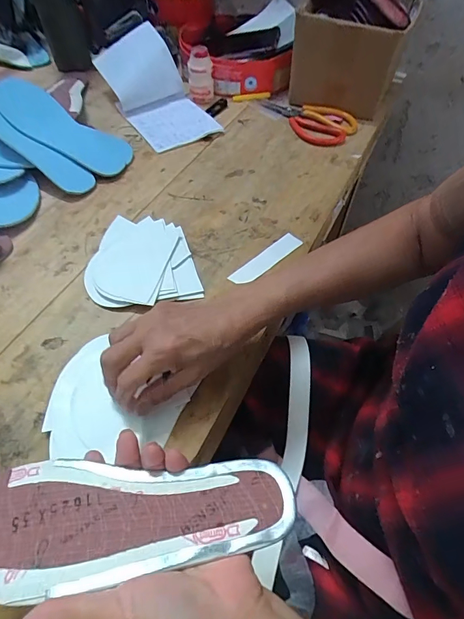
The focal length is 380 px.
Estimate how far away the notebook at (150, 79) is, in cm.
68.2
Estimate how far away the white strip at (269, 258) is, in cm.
49.1
